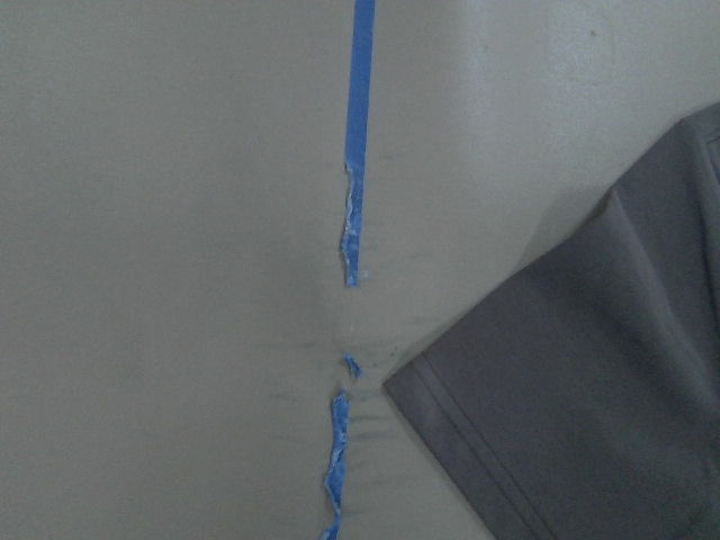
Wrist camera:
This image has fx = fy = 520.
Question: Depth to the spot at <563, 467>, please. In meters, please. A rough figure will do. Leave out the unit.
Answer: 0.25

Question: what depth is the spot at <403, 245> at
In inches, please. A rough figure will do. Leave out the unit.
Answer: 10

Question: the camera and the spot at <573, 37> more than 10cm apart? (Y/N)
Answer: Y

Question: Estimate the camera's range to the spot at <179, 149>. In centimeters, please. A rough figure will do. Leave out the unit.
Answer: 24

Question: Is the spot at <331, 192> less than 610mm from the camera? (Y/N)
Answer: Y

